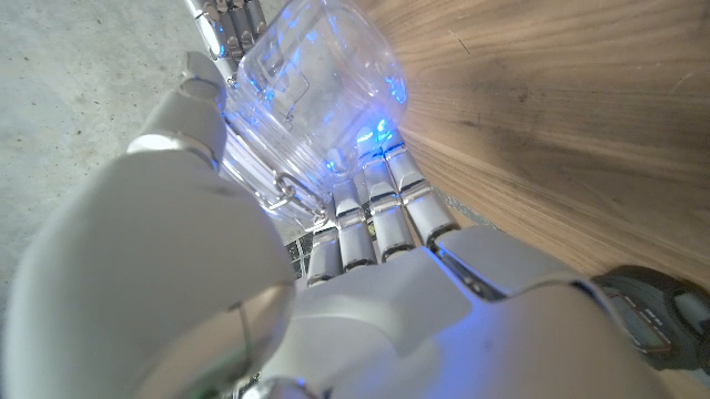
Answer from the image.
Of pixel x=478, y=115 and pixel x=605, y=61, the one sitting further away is pixel x=478, y=115.
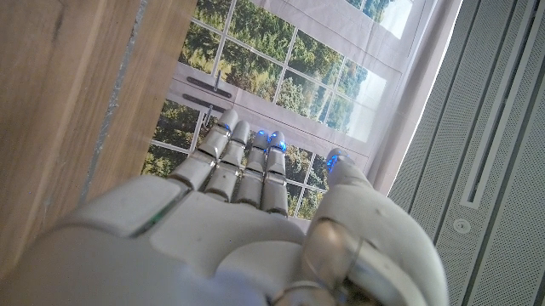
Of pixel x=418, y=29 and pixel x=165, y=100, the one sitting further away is pixel x=418, y=29.
